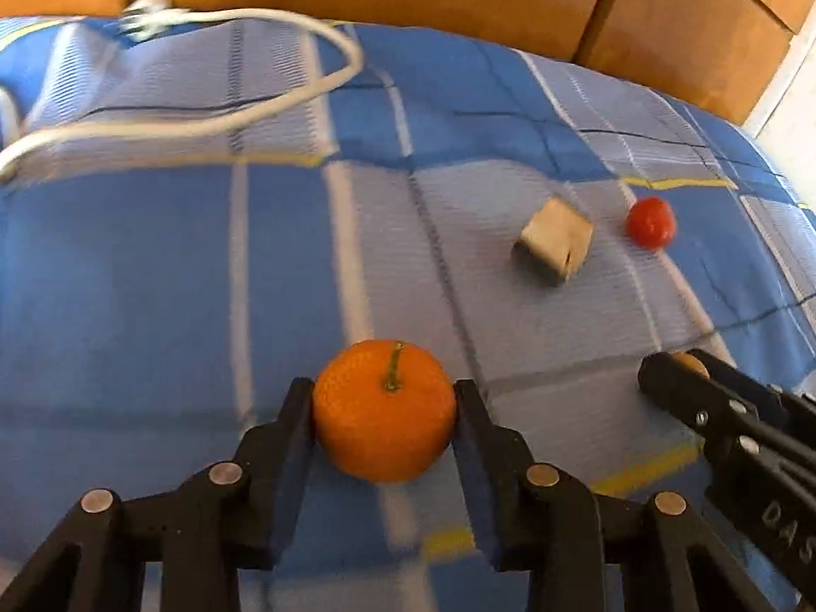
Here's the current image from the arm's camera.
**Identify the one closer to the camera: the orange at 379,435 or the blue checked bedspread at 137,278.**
The orange

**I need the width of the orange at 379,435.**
1.4 inches

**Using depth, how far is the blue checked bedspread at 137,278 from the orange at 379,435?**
3.7 inches

